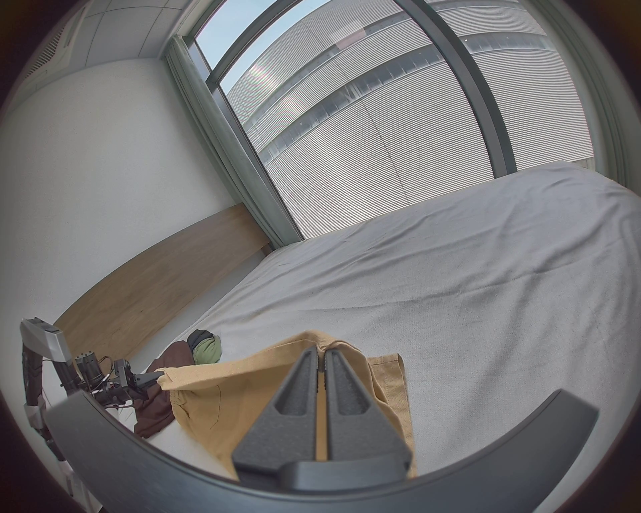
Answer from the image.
Q: Report the depth value at pixel (350, 121).
[1] 22.8 cm
[2] 43.0 cm
[3] 81.1 cm
A: [3] 81.1 cm
Q: Estimate how far pixel (350, 121) lies from pixel (234, 151) in the physical scene.
[1] 79.0 cm
[2] 159.9 cm
A: [1] 79.0 cm
Q: Let me know the depth of pixel (473, 233).
[1] 88.1 cm
[2] 34.7 cm
[3] 55.3 cm
A: [2] 34.7 cm
Q: How far into the scene is pixel (295, 191), counting from the camera?
[1] 63.6 cm
[2] 410.1 cm
[3] 220.4 cm
[4] 118.4 cm
A: [4] 118.4 cm
Q: Tell me the distance from the viewpoint to pixel (416, 250).
[1] 60.9 cm
[2] 30.1 cm
[3] 42.8 cm
[4] 86.6 cm
A: [3] 42.8 cm
Q: what is distance of pixel (327, 194) to the camera
[1] 70.9 cm
[2] 109.8 cm
A: [2] 109.8 cm
Q: Please compute the straight-line distance between pixel (327, 194) and pixel (295, 191).
[1] 24.8 cm
[2] 53.2 cm
A: [1] 24.8 cm
Q: Tell me the distance between pixel (367, 261) and pixel (416, 250).
[1] 41.3 cm
[2] 24.6 cm
[3] 69.2 cm
[4] 14.7 cm
A: [4] 14.7 cm
